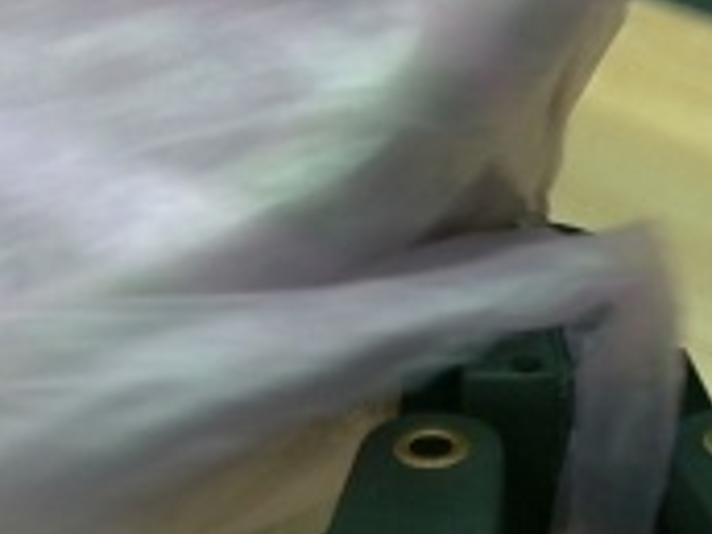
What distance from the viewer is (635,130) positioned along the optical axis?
1.068 ft

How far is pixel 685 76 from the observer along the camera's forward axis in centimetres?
33.9

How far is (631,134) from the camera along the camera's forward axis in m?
0.32

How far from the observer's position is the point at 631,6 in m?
0.37

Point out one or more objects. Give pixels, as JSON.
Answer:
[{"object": "film", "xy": [602, 424]}]

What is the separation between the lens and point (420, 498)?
68mm

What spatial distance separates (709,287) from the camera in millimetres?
277
